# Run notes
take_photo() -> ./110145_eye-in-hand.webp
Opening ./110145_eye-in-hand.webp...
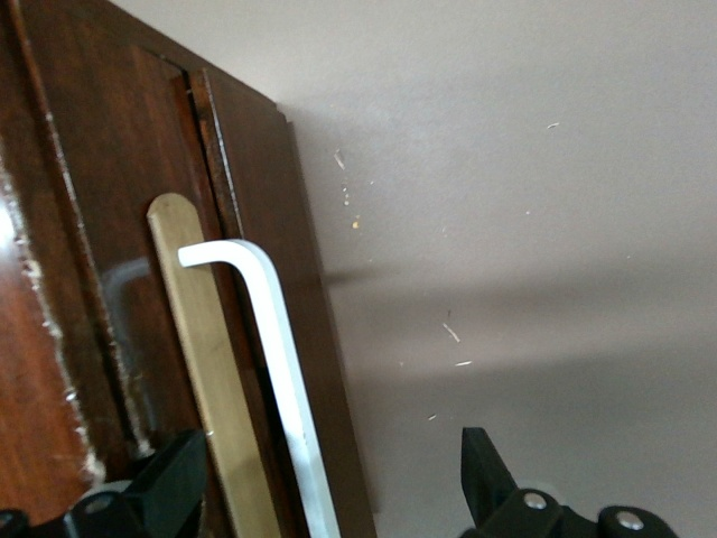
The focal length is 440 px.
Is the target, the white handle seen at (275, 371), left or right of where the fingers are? I'd say left.
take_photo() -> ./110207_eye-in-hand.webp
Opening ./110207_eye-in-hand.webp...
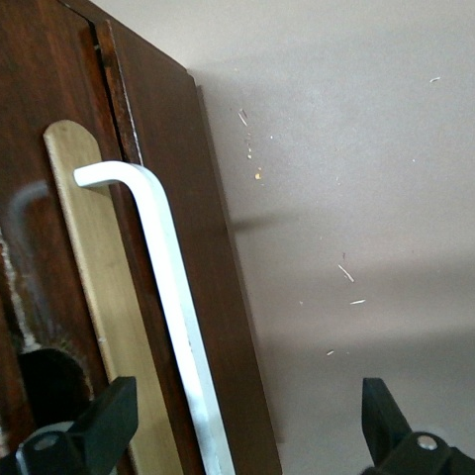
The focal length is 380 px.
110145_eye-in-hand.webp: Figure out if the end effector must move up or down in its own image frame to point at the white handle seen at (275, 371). Move the hand up.
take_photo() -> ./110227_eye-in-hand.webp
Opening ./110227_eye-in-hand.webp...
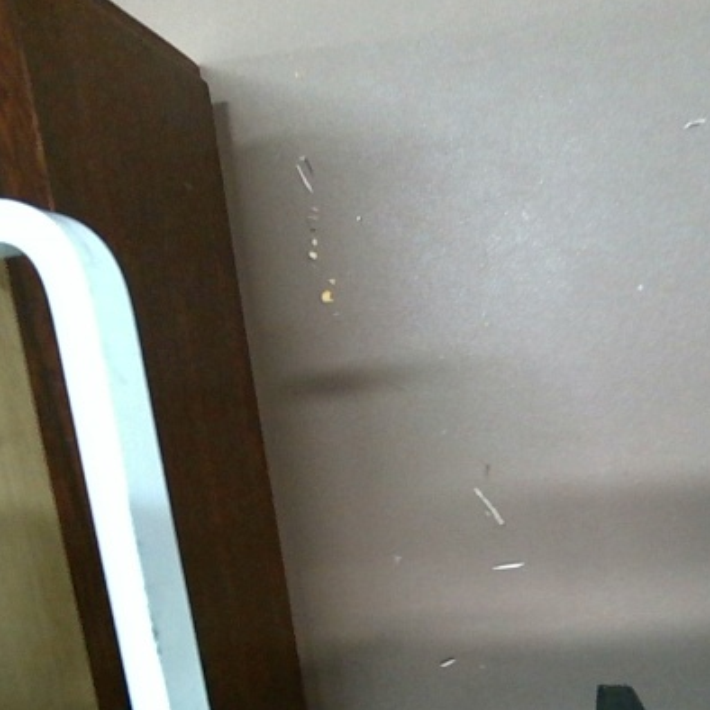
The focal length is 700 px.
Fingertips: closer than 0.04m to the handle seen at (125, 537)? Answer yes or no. No
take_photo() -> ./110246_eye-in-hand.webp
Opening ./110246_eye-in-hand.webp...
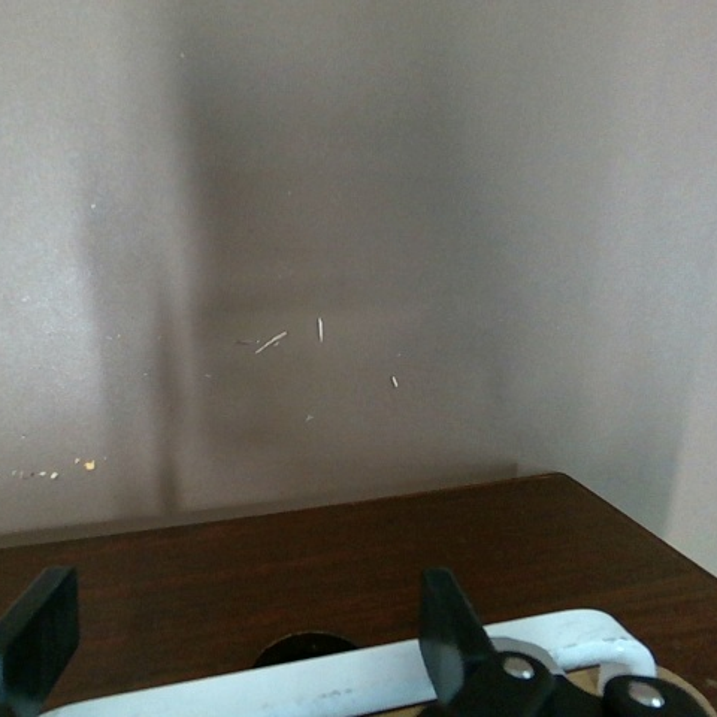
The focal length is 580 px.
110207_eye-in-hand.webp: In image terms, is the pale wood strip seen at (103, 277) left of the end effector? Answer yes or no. Yes
